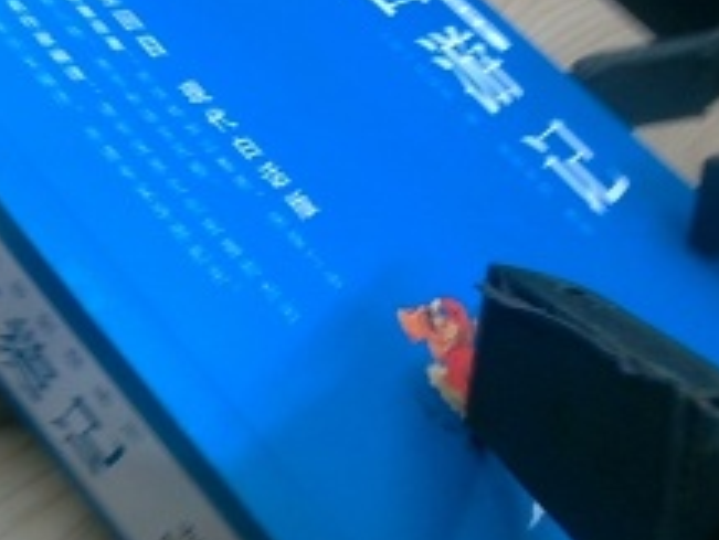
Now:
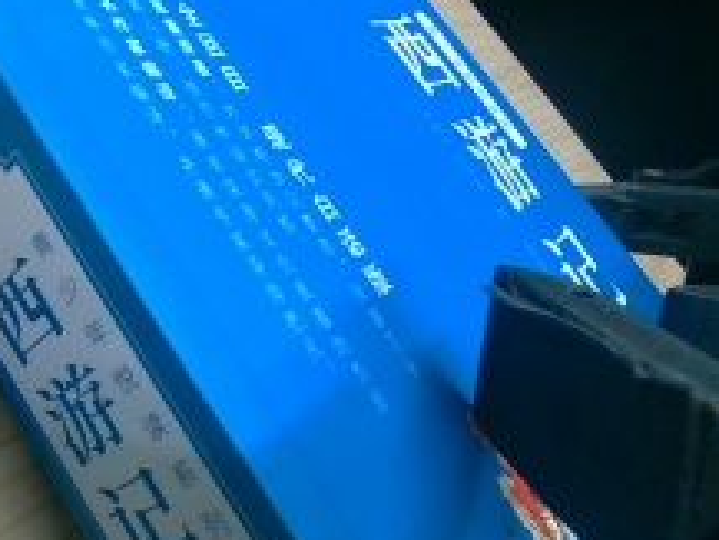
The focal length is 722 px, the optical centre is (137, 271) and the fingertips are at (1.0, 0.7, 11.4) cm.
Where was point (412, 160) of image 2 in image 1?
[363, 86]
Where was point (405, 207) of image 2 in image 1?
[349, 132]
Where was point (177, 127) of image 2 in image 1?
[85, 103]
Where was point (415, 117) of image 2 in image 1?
[372, 42]
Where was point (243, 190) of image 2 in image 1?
[153, 147]
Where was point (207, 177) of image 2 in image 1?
[114, 142]
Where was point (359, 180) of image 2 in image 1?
[294, 118]
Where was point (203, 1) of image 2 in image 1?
out of view
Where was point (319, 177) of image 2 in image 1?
[242, 121]
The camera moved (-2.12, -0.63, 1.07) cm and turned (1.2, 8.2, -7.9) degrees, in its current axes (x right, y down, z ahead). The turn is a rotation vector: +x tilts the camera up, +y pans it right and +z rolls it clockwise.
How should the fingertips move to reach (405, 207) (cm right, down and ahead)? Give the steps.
Match in image 1: (349, 132)
Lens distortion: small
Corrected for the turn = (349, 132) rotated by (-1.2, -8.2, 7.9) degrees = (256, 174)
Shift in x = 256 - 405 = -149 px
Pixels from centre = 256 - 137 = 119 px
Depth = (focal length × move right - pixels from centre × move ahead) / shift = (722 × (-2.12) - 119 × 1.07) / (-149) = (-1530.64 - 127.33) / (-149) = -1657.97 / (-149) = 11.1 cm
Right of the camera = (x - centre x) × depth / focal length = (405 - 137) × 11.1 / 722 = 4.1 cm
Down from the camera = (y - centre y) × depth / focal length = (207 - 271) × 11.1 / 722 = -1.0 cm
From the fingertips = (right, down, depth) - fingertips = (4.1, -1.0, 11.1) - (1.0, 0.7, 11.4) = (3.1, -1.7, -0.3) cm
Between the fingers? maybe
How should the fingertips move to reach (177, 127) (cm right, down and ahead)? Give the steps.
Match in image 1: (85, 103)
Lens distortion: small
Corrected for the turn = (85, 103) rotated by (-1.2, -8.2, 7.9) degrees = (3, 103)
Shift in x = 3 - 177 = -174 px
Pixels from centre = 3 - 137 = -134 px
Depth = (focal length × move right - pixels from centre × move ahead) / shift = (722 × (-2.12) - (-134) × 1.07) / (-174) = (-1530.64 - (-143.38)) / (-174) = -1387.26 / (-174) = 8.0 cm
Right of the camera = (x - centre x) × depth / focal length = (177 - 137) × 8.0 / 722 = 0.4 cm
Down from the camera = (y - centre y) × depth / focal length = (127 - 271) × 8.0 / 722 = -1.6 cm
From the fingertips = (right, down, depth) - fingertips = (0.4, -1.6, 8.0) - (1.0, 0.7, 11.4) = (-0.6, -2.3, -3.4) cm
Between the fingers? no
